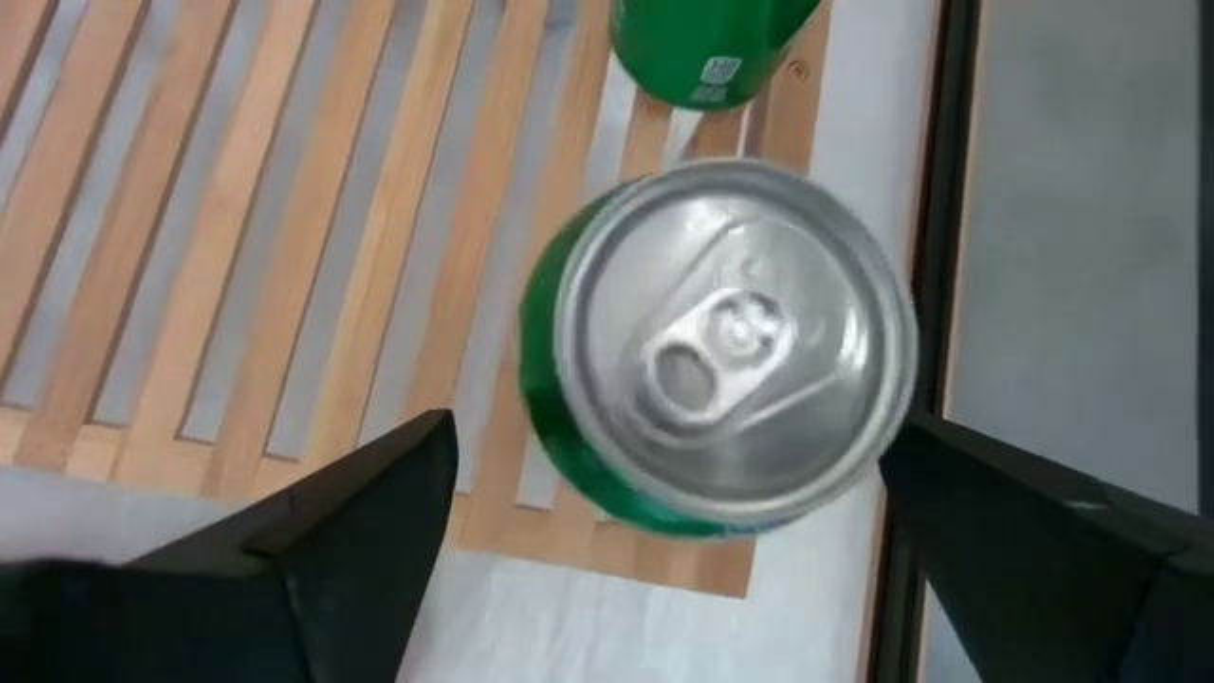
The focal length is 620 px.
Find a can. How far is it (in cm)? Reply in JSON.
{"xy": [717, 338], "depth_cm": 8.5}
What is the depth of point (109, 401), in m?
0.191
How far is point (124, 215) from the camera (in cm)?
19.8
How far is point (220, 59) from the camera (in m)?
0.216
